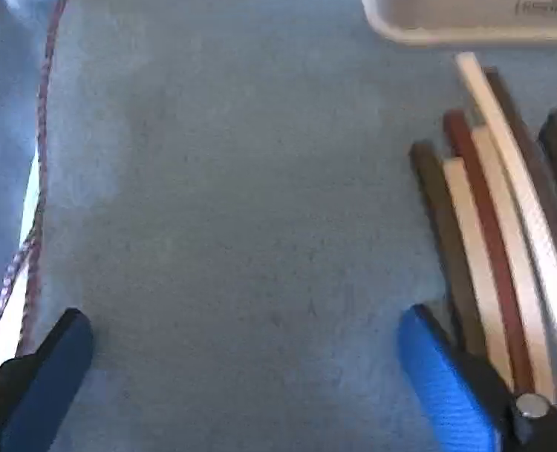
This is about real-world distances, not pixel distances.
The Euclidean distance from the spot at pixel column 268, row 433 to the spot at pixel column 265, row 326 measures 3.0 centimeters.
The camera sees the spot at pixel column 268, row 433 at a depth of 11.1 centimeters.
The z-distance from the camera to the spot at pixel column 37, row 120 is 14.2 centimeters.
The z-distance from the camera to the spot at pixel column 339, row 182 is 13.8 centimeters.
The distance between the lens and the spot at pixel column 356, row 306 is 12.4 centimeters.
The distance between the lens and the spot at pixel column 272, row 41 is 15.9 centimeters.
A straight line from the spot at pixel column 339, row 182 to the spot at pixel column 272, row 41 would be 6.2 centimeters long.
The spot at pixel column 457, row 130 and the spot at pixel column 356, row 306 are 6.7 centimeters apart.
